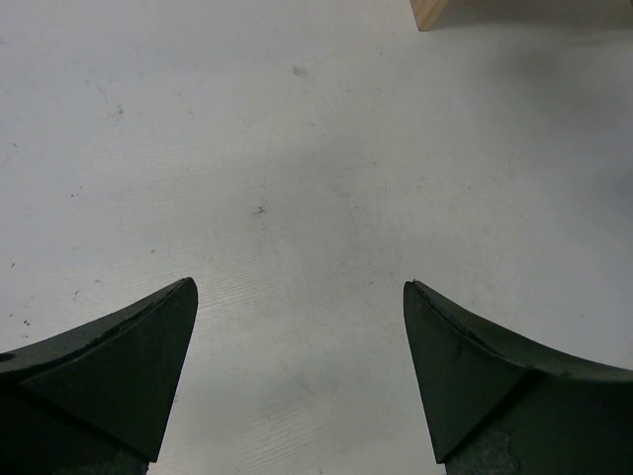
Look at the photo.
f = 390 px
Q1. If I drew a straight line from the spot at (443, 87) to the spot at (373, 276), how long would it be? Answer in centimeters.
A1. Around 25.7 centimeters.

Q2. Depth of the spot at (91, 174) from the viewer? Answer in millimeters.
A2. Around 358 millimeters.

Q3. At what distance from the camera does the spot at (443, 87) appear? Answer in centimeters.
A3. Around 47.4 centimeters.

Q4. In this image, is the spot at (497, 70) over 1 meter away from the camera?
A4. No.

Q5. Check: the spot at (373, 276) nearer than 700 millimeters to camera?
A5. Yes.

